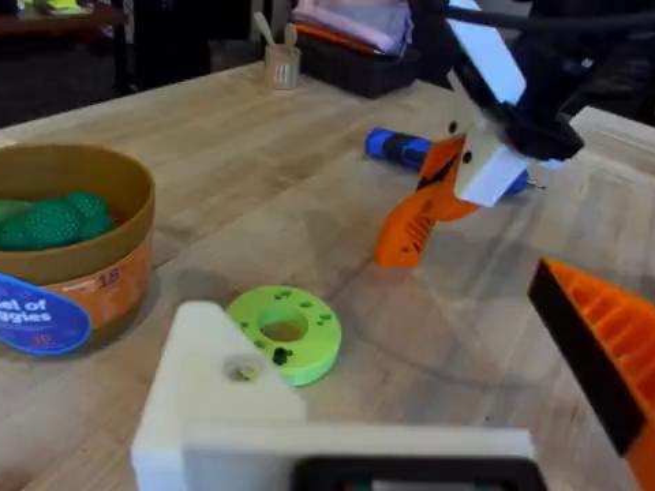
In camera coordinates, the bare white holder at (214, 397) has a depth of 10.2 cm.
Between point (239, 409) and point (268, 97), the greater distance from the camera belongs to point (268, 97).
Point (381, 247) has a depth from the camera of 47.8 cm.
The distance of the bare white holder at (214, 397) from point (249, 424) is about 1.4 cm.
